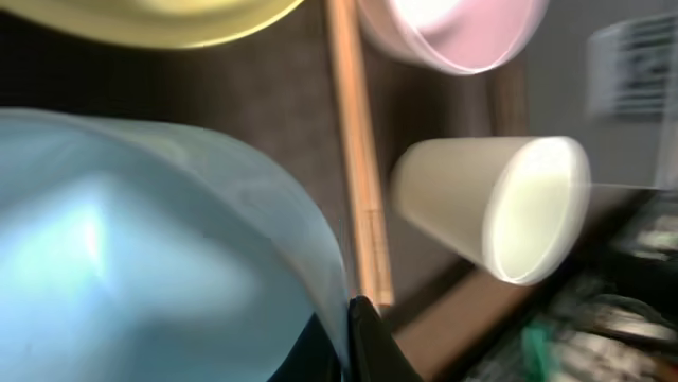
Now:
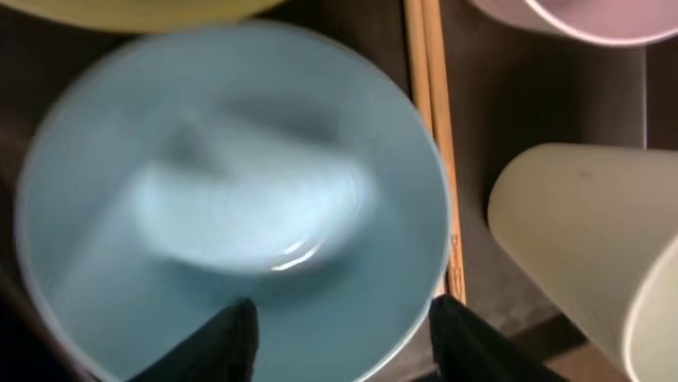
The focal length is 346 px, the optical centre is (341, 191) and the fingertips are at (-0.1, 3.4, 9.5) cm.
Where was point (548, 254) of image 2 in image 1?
[440, 207]
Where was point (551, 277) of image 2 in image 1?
[444, 222]
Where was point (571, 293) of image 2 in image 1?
[455, 228]
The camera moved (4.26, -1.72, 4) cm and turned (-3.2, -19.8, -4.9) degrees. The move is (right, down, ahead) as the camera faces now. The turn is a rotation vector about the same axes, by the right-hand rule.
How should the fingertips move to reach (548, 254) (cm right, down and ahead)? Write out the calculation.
In image 1: (440, 207)
Lens distortion: small
Corrected for the turn = (440, 207) rotated by (3.2, 19.8, 4.9) degrees = (588, 204)
Parallax in y = 204 - 254 = -50 px
Pixels from centre = 204 - 191 = 13 px
Depth = (focal length · move down - pixels from centre · move ahead) / parallax = (346 · (-1.72) - 13 · 4) / (-50) = (-595.12 - 52) / (-50) = -647.12 / (-50) = 12.9 cm
Right of the camera = (x - centre x) · depth / focal length = (548 - 341) · 12.9 / 346 = 7.7 cm
Down from the camera = (y - centre y) · depth / focal length = (254 - 191) · 12.9 / 346 = 2.3 cm
Offset = (right, down, depth) - fingertips = (7.7, 2.3, 12.9) - (-0.1, 3.4, 9.5) = (7.8, -1.1, 3.4) cm
Between the fingers? no
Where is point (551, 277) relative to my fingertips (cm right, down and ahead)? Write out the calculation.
In image 1: (444, 222)
Lens distortion: small
Corrected for the turn = (444, 222) rotated by (3.2, 19.8, 4.9) degrees = (592, 222)
Parallax in y = 222 - 277 = -55 px
Pixels from centre = 222 - 191 = 31 px
Depth = (focal length · move down - pixels from centre · move ahead) / parallax = (346 · (-1.72) - 31 · 4) / (-55) = (-595.12 - 124) / (-55) = -719.12 / (-55) = 13.1 cm
Right of the camera = (x - centre x) · depth / focal length = (551 - 341) · 13.1 / 346 = 8.0 cm
Down from the camera = (y - centre y) · depth / focal length = (277 - 191) · 13.1 / 346 = 3.3 cm
Offset = (right, down, depth) - fingertips = (8.0, 3.3, 13.1) - (-0.1, 3.4, 9.5) = (8.1, -0.1, 3.6) cm
Between the fingers? no
